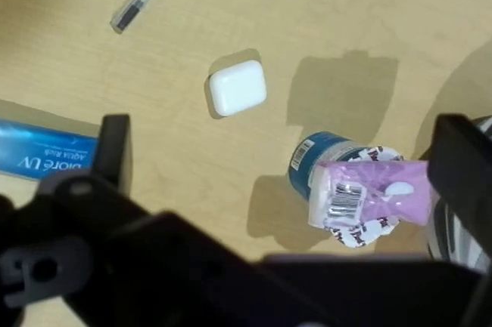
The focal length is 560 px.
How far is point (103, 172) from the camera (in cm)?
12.5
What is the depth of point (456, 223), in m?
0.527
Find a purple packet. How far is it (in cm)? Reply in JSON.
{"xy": [374, 192], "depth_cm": 45.9}
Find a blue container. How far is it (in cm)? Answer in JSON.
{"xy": [323, 148], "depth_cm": 53.9}
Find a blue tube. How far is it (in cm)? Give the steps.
Pixel: (17, 146)
Edges: (2, 172), (12, 122)
Size in pixels = sqrt((12 - 2)^2 + (172 - 122)^2) = 51 px
True size ≈ 4.2 cm
Depth = focal length * true size / size in pixels = 560 * 4.2 / 51 = 46.1 cm
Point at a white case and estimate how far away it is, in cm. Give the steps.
Pixel: (238, 87)
Edges: (207, 97), (265, 80)
Size in pixels = sqrt((265 - 207)^2 + (97 - 80)^2) = 60 px
True size ≈ 5.5 cm
Depth = focal length * true size / size in pixels = 560 * 5.5 / 60 = 51.3 cm
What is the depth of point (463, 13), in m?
0.597
